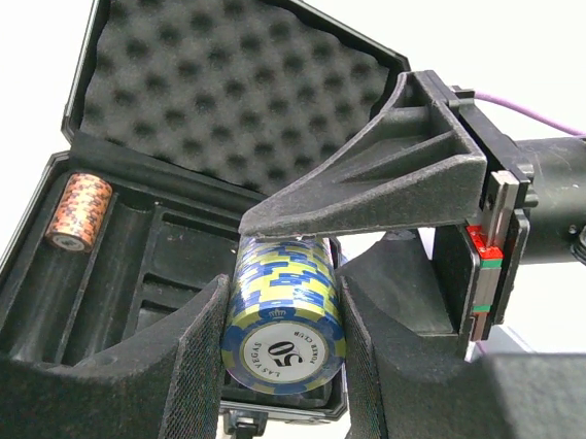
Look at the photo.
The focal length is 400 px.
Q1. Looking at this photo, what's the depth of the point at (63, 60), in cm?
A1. It's about 51.4 centimetres away.

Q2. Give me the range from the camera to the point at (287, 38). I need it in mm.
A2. 430 millimetres or so.

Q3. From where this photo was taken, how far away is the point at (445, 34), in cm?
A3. Depth: 50.8 centimetres.

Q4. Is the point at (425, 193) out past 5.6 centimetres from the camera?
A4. yes

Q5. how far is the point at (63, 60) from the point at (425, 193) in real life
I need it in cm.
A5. 54.1 centimetres or so.

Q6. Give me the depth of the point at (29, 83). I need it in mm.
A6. 474 millimetres.

